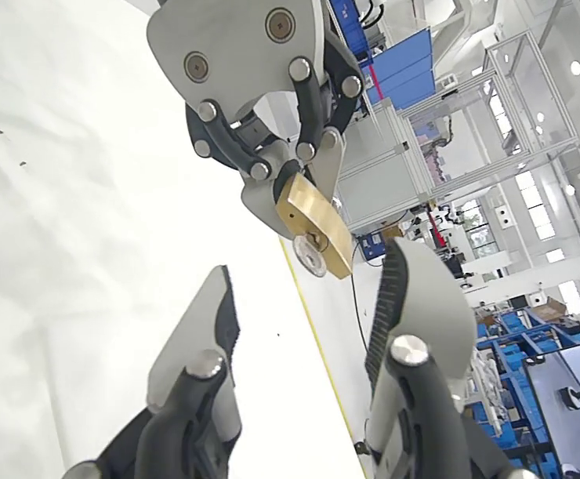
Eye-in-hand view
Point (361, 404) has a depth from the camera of 2.31 m.
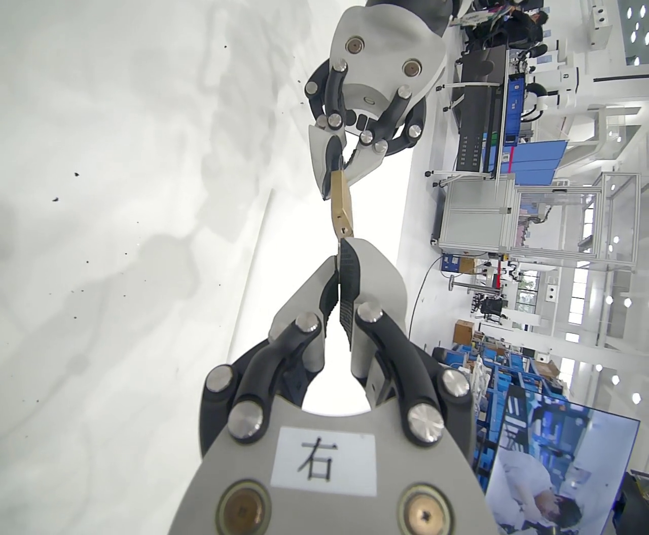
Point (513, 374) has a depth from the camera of 3.40 m.
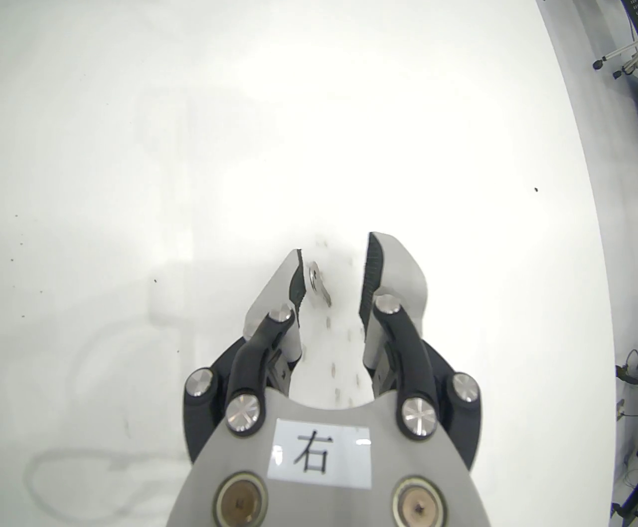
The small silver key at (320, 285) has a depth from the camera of 0.15 m.
